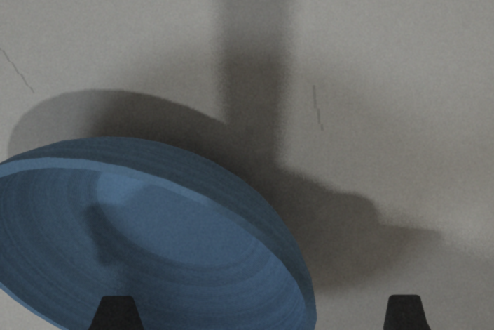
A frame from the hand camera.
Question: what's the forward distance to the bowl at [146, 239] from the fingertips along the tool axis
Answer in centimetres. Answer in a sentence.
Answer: Only counting the approach direction, the bowl at [146, 239] is forward of the fingertip plane by 4.1 centimetres.

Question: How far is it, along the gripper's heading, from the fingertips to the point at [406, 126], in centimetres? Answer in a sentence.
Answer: The fingertips would come level with the point at [406, 126] after a forward move of 2.5 centimetres.

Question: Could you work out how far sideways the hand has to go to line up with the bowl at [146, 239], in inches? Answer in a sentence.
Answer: For the fingers to line up with the bowl at [146, 239], the hand should shift 1.8 inches left.

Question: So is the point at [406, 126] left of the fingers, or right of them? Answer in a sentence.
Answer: With respect to the fingers, the point at [406, 126] is located on the right.

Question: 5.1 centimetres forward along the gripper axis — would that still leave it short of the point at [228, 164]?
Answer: no

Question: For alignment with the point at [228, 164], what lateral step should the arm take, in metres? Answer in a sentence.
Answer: Compared with the fingertips, the point at [228, 164] sits off to the side by 0.012 metres left.

